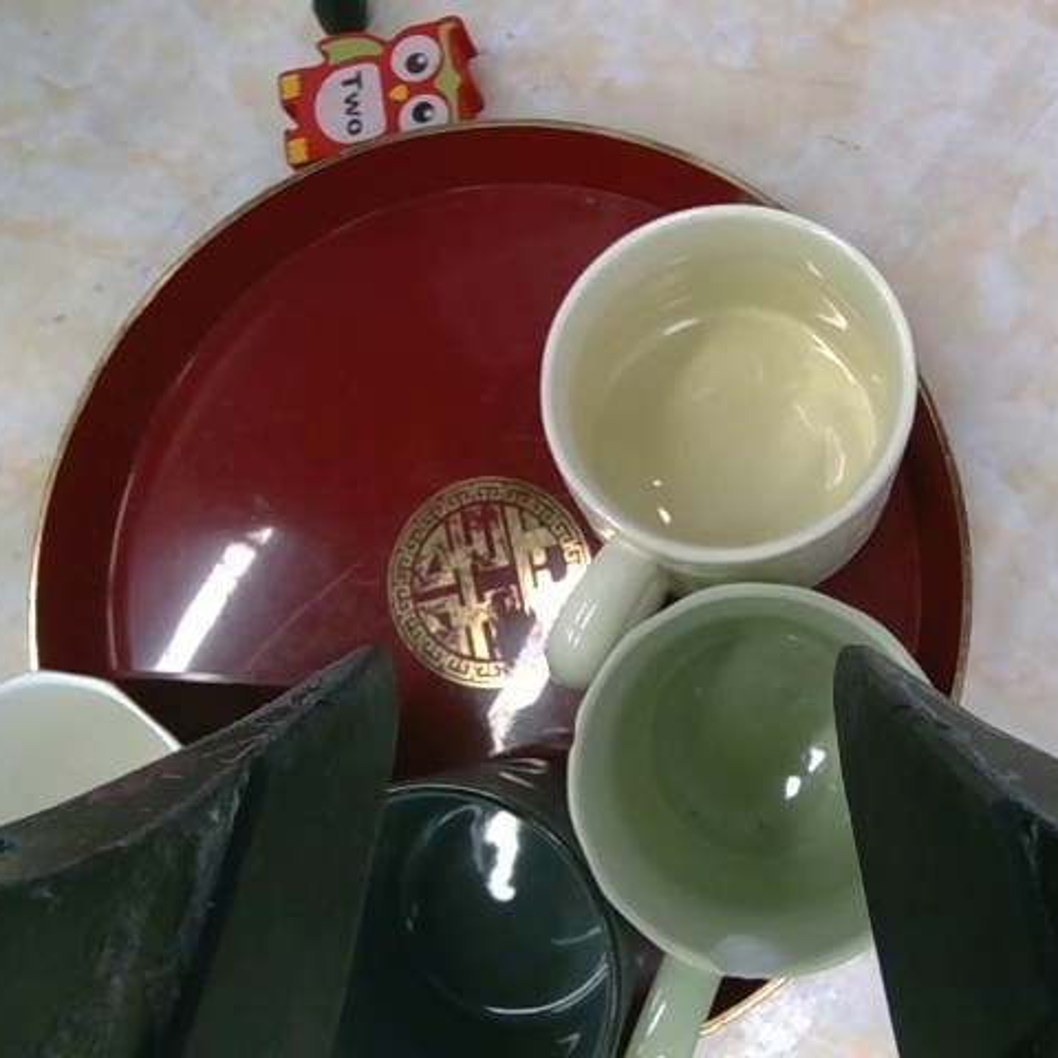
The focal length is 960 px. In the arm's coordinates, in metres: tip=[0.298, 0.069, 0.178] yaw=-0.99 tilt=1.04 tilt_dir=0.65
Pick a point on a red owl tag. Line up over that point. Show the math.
Red owl tag: at (389, 87)
Going straight down, the gripper lands at: (661, 679)
Offset right in the picture ≈ -0.099 m
Offset up in the picture ≈ 0.206 m
Picture right, in the arm's axes = (cos(yaw), sin(yaw)) = (cos(-0.99), sin(-0.99)) = (0.549, -0.836)
Picture up, in the arm's axes = (-sin(yaw), cos(yaw)) = (0.836, 0.549)
Move = offset right × picture right + offset up × picture up = -0.099 × (0.549, -0.836) + 0.206 × (0.836, 0.549) = (0.118, 0.196) m
New position = tip + move = (0.298, 0.069) + (0.118, 0.196) = (0.416, 0.265) m
Distance to move = √(0.118² + 0.196²) = 0.229 m
Lined up before the move (within 0.02 m)? 0.229 ≥ 0.02, so no
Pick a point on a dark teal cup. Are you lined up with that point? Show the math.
Dark teal cup: at (499, 948)
Going straight down, the gripper lands at: (661, 679)
Offset right in the picture ≈ -0.056 m
Offset up in the picture ≈ -0.080 m
Picture right, in the arm's axes = (cos(yaw), sin(yaw)) = (cos(-0.99), sin(-0.99)) = (0.549, -0.836)
Picture up, in the arm's axes = (-sin(yaw), cos(yaw)) = (0.836, 0.549)
Move = offset right × picture right + offset up × picture up = -0.056 × (0.549, -0.836) + (-0.080) × (0.836, 0.549) = (-0.098, 0.003) m
New position = tip + move = (0.298, 0.069) + (-0.098, 0.003) = (0.200, 0.072) m
Distance to move = √((-0.098)² + 0.003²) = 0.098 m
Lined up (within 0.02 m)? 0.098 ≥ 0.02, so no
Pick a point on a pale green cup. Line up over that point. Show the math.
Pale green cup: at (706, 803)
Going straight down, the gripper lands at: (661, 679)
Offset right in the picture ≈ 0.009 m
Offset up in the picture ≈ -0.031 m
Picture right, in the arm's axes = (cos(yaw), sin(yaw)) = (cos(-0.99), sin(-0.99)) = (0.549, -0.836)
Picture up, in the arm's axes = (-sin(yaw), cos(yaw)) = (0.836, 0.549)
Move = offset right × picture right + offset up × picture up = 0.009 × (0.549, -0.836) + (-0.031) × (0.836, 0.549) = (-0.021, -0.025) m
New position = tip + move = (0.298, 0.069) + (-0.021, -0.025) = (0.277, 0.044) m
Distance to move = √((-0.021)² + (-0.025)²) = 0.033 m
Lined up before the move (within 0.02 m)? 0.033 ≥ 0.02, so no
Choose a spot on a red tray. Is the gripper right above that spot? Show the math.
Red tray: at (305, 508)
Going straight down, the gripper lands at: (661, 679)
Offset right in the picture ≈ -0.131 m
Offset up in the picture ≈ 0.061 m
Picture right, in the arm's axes = (cos(yaw), sin(yaw)) = (cos(-0.99), sin(-0.99)) = (0.549, -0.836)
Picture up, in the arm's axes = (-sin(yaw), cos(yaw)) = (0.836, 0.549)
Move = offset right × picture right + offset up × picture up = -0.131 × (0.549, -0.836) + 0.061 × (0.836, 0.549) = (-0.021, 0.143) m
New position = tip + move = (0.298, 0.069) + (-0.021, 0.143) = (0.277, 0.212) m
Distance to move = √((-0.021)² + 0.143²) = 0.145 m
Lined up (within 0.02 m)? 0.145 ≥ 0.02, so no
